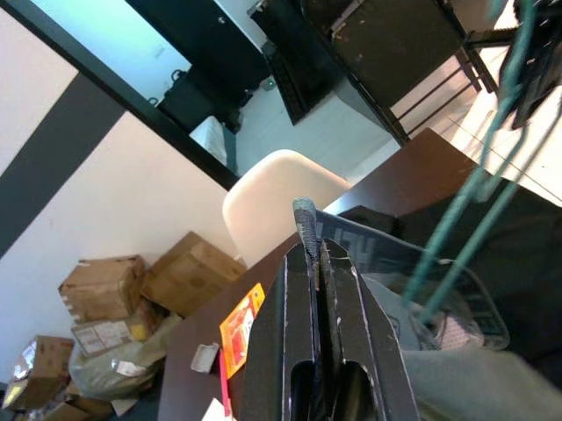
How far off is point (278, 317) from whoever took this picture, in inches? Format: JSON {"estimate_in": 3.0}
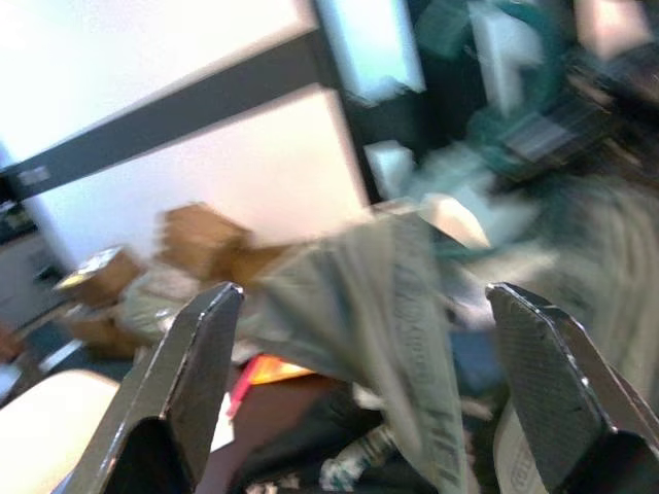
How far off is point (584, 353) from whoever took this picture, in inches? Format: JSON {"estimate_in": 3.0}
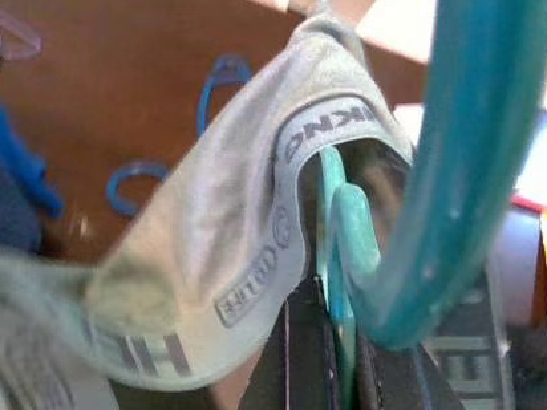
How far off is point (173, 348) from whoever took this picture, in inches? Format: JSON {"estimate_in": 6.3}
